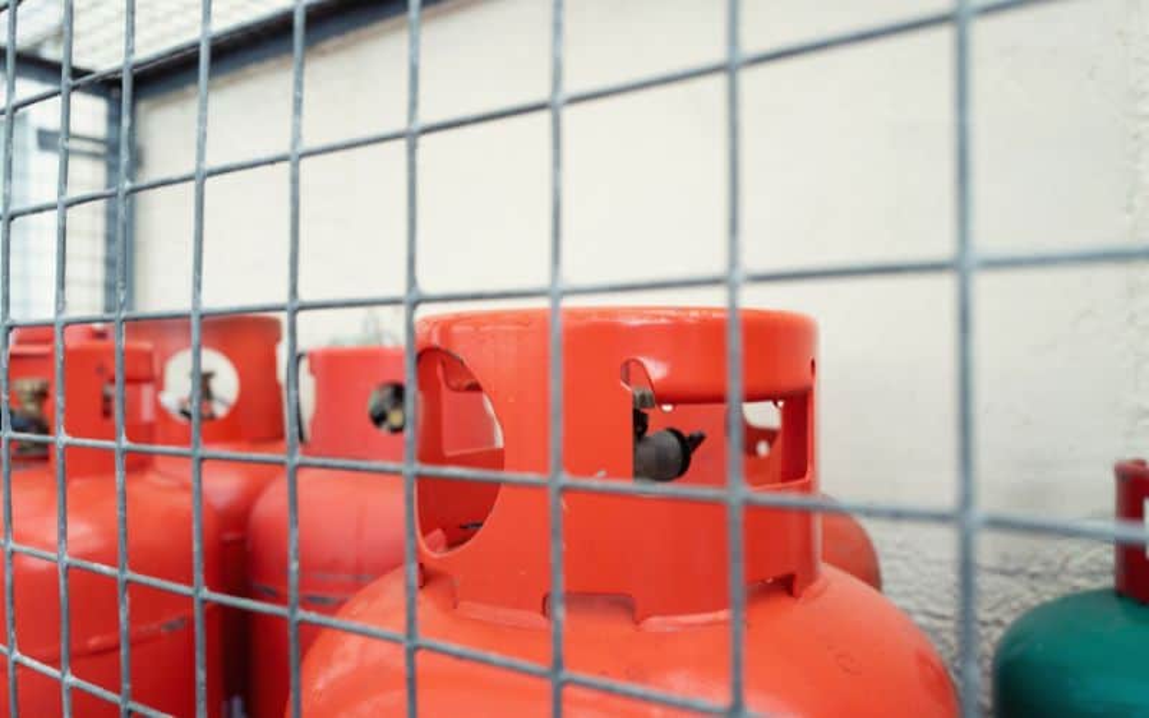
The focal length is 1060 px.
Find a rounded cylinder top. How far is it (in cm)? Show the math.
Location: (611, 448)
Edge pixels: (421, 460), (815, 443)
Size in pixels = sqrt((815 - 421)^2 + (460 - 443)^2) = 394 px
Real size: about 19.2 cm
Distance = focal length * real size / size in pixels = 1060 * 19.2 / 394 = 51.7 cm
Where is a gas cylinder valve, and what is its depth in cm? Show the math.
Location: (661, 445)
Edge pixels: (635, 391), (677, 477)
Size in pixels = sqrt((677 - 635)^2 + (477 - 391)^2) = 96 px
Real size: about 5.4 cm
Distance = focal length * real size / size in pixels = 1060 * 5.4 / 96 = 59.6 cm
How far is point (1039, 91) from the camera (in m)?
0.818
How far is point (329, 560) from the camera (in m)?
0.810
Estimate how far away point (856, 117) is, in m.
0.893
